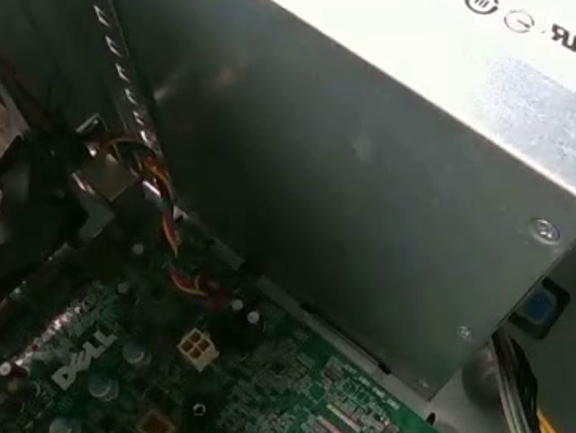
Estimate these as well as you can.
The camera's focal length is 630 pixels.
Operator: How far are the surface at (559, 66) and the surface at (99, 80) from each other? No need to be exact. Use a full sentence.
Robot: The actual distance between the surface at (559, 66) and the surface at (99, 80) is close to 0.15 m.
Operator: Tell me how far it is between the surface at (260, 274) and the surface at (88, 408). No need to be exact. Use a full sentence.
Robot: The vector from the surface at (260, 274) to the surface at (88, 408) has a length of 0.08 m.
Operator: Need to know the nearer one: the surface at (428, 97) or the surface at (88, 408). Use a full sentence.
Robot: Looking at the surface at (428, 97) and the surface at (88, 408), the camera sits closer to the surface at (428, 97).
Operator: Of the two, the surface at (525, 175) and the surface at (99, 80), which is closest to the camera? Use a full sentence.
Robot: Between the surface at (525, 175) and the surface at (99, 80), the one that comes first in depth is the surface at (525, 175).
